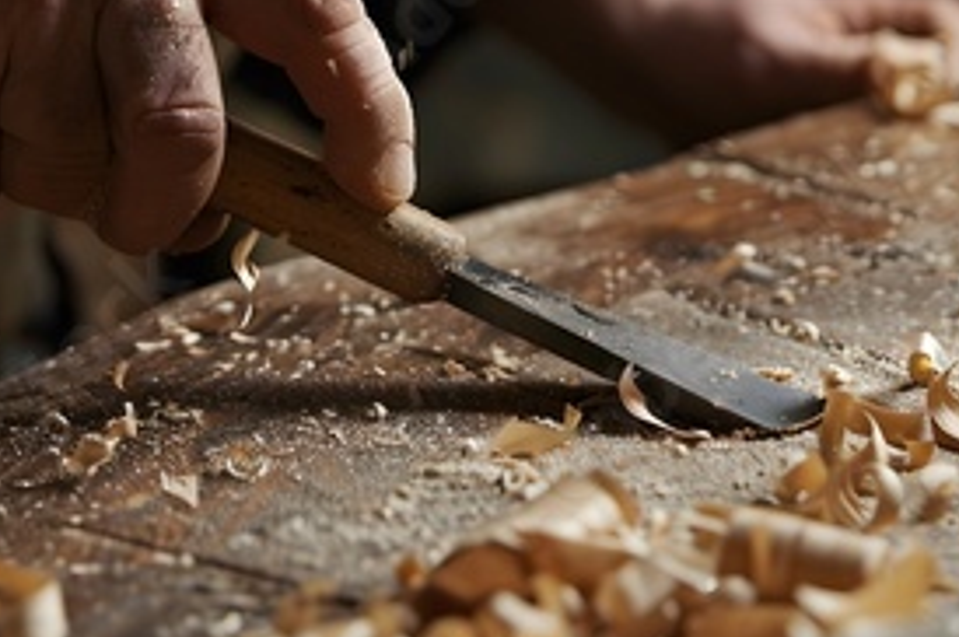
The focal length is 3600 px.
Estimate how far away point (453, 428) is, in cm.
98.8
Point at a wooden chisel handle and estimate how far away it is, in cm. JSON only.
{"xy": [334, 218], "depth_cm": 102.5}
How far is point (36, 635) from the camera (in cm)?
86.6
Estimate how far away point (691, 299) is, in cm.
107.8
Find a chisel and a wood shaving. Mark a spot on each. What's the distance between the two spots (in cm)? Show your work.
Chisel: pixel (491, 292), depth ≈ 102.4 cm
Wood shaving: pixel (246, 274), depth ≈ 107.0 cm
Offset in the image plane ≈ 7.2 cm
Depth offset = 107.0 - 102.4 = 4.6 cm
Total distance = √(offset in the image plane² + depth offset²) = √(7.2² + 4.6²) = 8.5 cm
